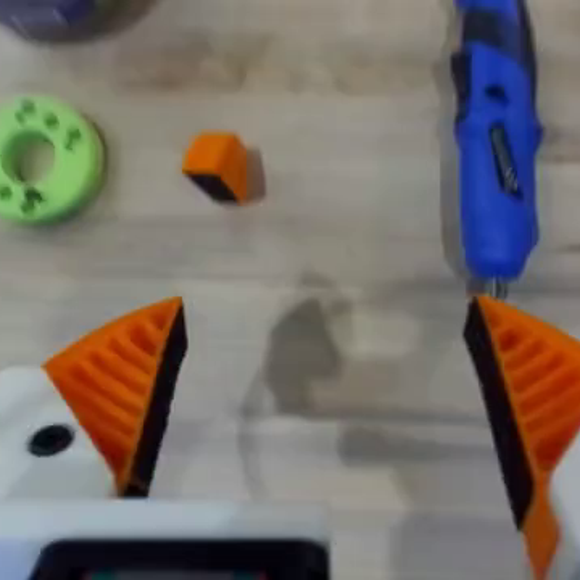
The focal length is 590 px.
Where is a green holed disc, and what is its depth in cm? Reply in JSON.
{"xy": [33, 120], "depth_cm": 39.6}
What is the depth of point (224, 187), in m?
0.351
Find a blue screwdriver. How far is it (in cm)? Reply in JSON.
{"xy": [498, 131], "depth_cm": 35.8}
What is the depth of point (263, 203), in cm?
40.4
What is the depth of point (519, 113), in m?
0.362
